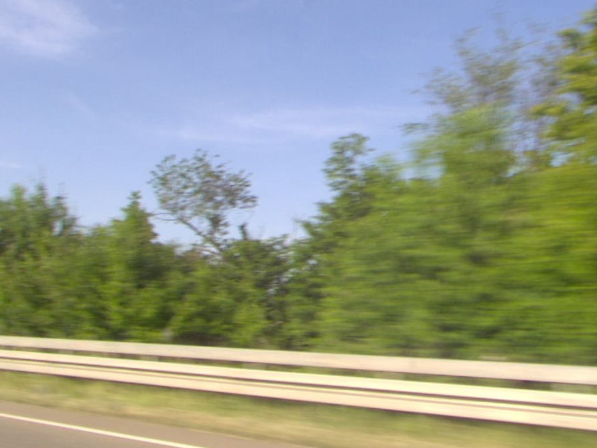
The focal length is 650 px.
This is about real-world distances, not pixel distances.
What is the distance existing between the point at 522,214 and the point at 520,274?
117 cm

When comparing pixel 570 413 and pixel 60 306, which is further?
pixel 60 306

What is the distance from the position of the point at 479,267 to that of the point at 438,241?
0.81 meters

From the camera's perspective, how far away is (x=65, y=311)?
15.9 m

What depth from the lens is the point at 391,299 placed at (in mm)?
10466

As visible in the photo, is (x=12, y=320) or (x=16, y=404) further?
(x=12, y=320)

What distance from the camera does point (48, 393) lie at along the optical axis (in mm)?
10188

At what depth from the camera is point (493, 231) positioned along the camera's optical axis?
33.0 ft

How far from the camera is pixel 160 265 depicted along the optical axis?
17.0m

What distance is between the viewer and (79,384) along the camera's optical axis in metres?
10.3

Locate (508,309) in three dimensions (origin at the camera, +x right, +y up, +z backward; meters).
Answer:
(3.09, -1.19, -9.24)

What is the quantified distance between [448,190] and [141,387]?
215 inches

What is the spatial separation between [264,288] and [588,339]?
23.6m

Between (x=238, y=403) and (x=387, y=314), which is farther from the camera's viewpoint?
(x=387, y=314)

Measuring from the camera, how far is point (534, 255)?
29.3 feet

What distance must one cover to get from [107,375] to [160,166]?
974 inches

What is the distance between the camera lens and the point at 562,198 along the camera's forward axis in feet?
31.4

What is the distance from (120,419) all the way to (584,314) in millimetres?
6205

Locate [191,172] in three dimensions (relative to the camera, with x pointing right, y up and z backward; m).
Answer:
(-5.33, 2.43, -34.14)

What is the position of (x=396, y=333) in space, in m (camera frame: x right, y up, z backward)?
(1.53, -1.63, -9.96)

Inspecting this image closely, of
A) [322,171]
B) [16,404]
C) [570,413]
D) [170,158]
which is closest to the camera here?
[570,413]

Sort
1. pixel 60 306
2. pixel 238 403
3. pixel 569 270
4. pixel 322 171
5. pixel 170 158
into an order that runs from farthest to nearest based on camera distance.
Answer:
pixel 170 158 → pixel 322 171 → pixel 60 306 → pixel 569 270 → pixel 238 403

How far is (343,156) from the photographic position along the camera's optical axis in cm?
2762
